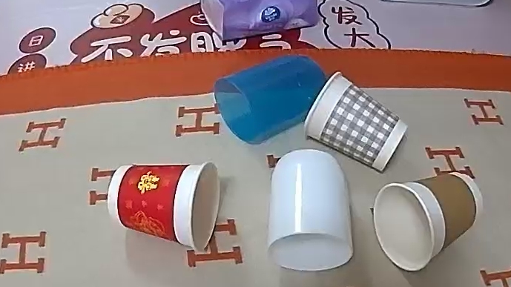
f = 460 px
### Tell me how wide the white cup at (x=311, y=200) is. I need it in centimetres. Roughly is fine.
7 centimetres

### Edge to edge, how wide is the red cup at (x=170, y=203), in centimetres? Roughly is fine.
6 centimetres

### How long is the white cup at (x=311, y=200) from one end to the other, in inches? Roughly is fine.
4 inches

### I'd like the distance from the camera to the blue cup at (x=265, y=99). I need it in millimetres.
436 millimetres

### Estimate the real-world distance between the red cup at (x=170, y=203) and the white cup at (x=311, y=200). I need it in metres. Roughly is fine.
0.11 metres

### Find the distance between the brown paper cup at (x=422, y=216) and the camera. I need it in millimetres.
342 millimetres

